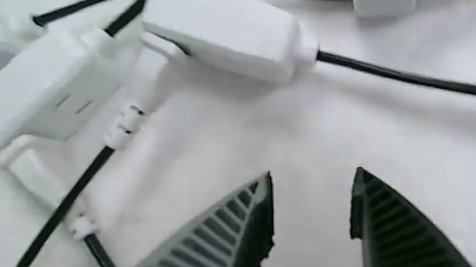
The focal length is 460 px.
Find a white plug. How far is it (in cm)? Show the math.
Position in the image: (229, 34)
Edges: (146, 5), (315, 56)
Span in pixels = √((315 - 146)² + (56 - 5)²) = 177 px
Real span ≈ 5.2 cm
Distance from the camera = focal length × real span / span in pixels = 460 × 5.2 / 177 = 13.5 cm
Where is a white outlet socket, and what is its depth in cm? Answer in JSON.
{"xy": [40, 88], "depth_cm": 14.1}
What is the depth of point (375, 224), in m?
0.11
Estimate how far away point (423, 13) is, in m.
0.14
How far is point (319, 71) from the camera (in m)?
0.14
